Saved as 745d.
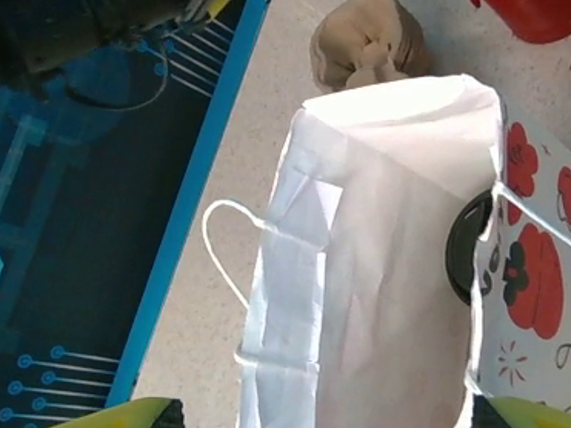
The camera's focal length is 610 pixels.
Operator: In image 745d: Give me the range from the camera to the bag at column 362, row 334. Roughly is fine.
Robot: The range from the camera to the bag at column 362, row 334 is 37 cm.
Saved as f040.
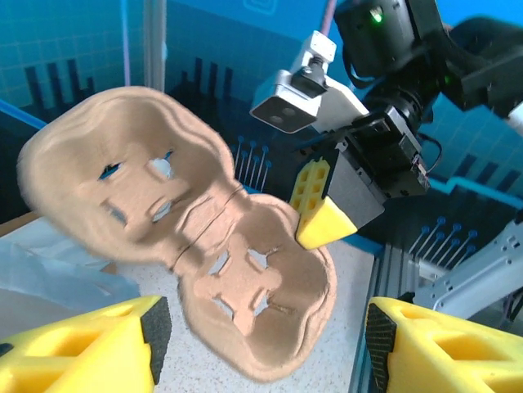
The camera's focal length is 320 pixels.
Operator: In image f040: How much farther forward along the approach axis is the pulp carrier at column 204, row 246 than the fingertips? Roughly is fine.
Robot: Looking down the gripper's axis, the fingertips are behind the pulp carrier at column 204, row 246 by 8 cm.
